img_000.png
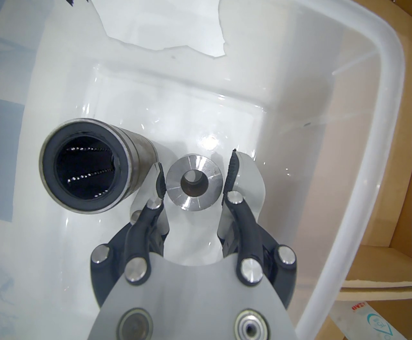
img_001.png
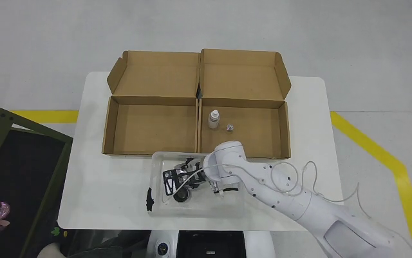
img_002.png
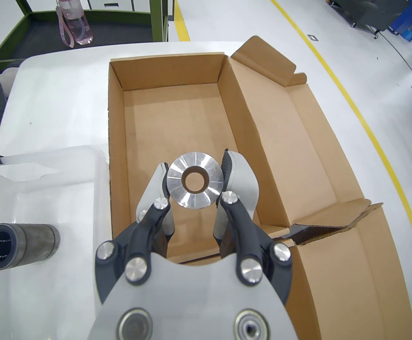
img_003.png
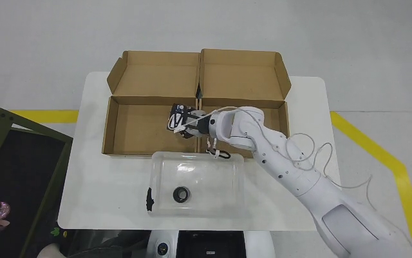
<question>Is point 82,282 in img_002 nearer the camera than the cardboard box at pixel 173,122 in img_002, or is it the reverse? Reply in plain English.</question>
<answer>Point 82,282 in img_002.</answer>
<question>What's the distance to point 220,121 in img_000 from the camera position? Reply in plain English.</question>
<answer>Maybe 150 mm.</answer>
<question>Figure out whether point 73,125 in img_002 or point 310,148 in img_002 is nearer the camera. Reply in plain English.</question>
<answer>I'd say point 73,125 in img_002.</answer>
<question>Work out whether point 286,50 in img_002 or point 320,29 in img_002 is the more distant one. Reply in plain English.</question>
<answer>Point 320,29 in img_002, by depth.</answer>
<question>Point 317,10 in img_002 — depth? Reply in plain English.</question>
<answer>About 2010 mm.</answer>
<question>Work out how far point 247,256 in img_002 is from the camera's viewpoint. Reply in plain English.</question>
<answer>I'd estimate 62 mm.</answer>
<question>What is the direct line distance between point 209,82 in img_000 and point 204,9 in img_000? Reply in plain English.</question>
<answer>Estimated: 77 mm.</answer>
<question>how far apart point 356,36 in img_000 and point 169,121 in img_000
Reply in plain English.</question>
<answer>Roughly 134 mm in a straight line.</answer>
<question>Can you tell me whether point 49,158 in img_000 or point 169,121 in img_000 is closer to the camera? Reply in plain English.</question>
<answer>Point 49,158 in img_000 is in front.</answer>
